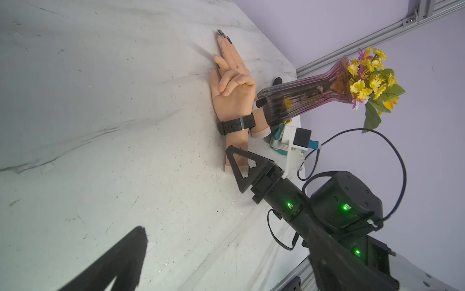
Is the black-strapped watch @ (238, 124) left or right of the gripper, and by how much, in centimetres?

1.9 centimetres right.

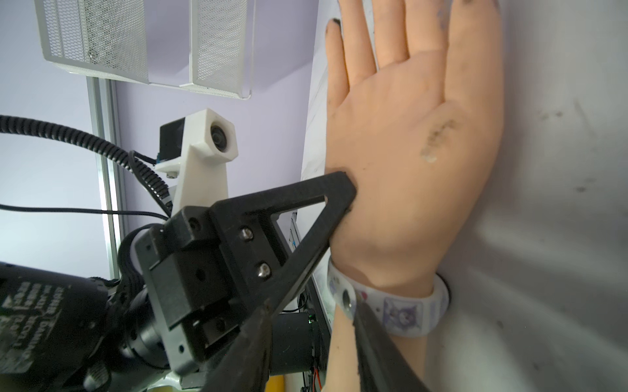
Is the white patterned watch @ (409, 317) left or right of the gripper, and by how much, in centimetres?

4.0 centimetres right.

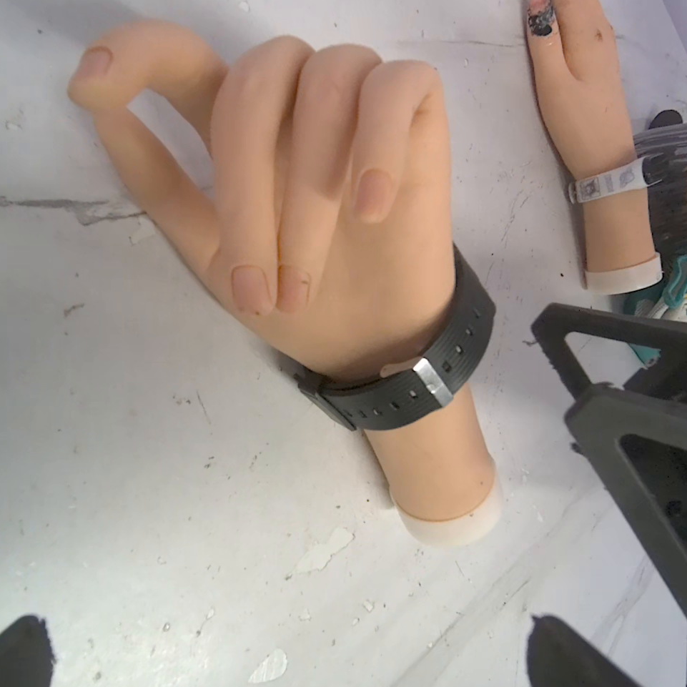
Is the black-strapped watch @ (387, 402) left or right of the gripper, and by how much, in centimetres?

3.4 centimetres right.

